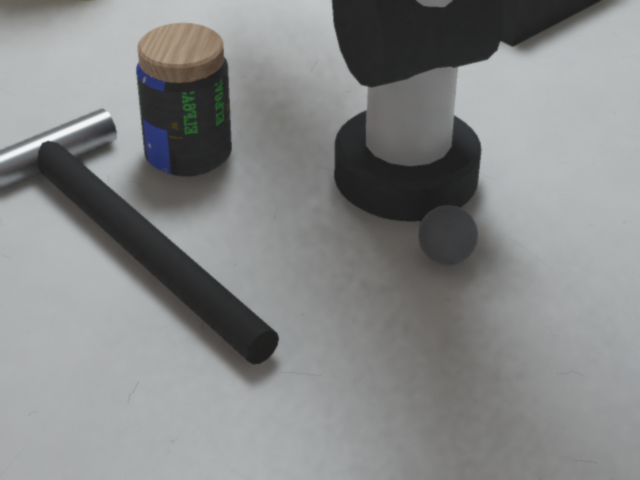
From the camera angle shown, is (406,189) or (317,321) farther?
(406,189)

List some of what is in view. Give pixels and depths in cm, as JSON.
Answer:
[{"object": "ball", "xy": [448, 235], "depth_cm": 82.7}]

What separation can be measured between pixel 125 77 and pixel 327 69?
165mm

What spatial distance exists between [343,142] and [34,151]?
0.728 feet

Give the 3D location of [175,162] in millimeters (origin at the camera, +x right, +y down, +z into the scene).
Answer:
(-104, -56, 914)

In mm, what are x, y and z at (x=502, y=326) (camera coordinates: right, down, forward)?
(116, 55, 808)

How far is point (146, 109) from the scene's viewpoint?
0.90 m

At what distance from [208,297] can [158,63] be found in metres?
0.18

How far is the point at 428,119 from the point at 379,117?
0.03 meters

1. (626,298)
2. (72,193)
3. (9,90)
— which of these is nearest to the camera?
(626,298)

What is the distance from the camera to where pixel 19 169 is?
906 millimetres

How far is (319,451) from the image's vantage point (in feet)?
2.38

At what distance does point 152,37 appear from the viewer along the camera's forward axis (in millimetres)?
893

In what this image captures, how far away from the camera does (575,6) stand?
3.641 ft

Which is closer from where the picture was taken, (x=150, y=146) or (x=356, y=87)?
(x=150, y=146)

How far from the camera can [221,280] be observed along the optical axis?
840 millimetres

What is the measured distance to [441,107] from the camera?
859 mm

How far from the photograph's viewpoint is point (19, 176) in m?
0.91
